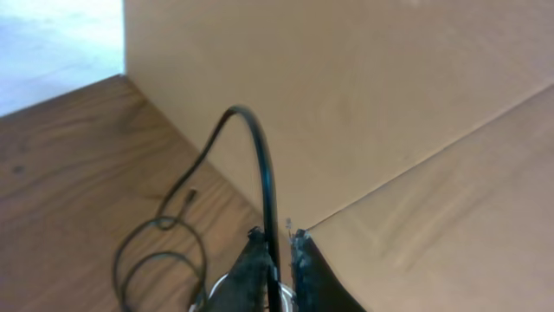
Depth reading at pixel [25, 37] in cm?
Approximately 32.8 cm
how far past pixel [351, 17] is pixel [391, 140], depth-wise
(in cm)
Approximately 3.9 cm
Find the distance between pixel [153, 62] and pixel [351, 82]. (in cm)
Approximately 30.9 cm
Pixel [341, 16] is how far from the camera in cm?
Approximately 22.6 cm
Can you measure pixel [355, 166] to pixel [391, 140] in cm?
Approximately 5.4 cm
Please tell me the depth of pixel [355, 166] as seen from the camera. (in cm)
Approximately 30.4 cm
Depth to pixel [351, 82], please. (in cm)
Approximately 25.2 cm
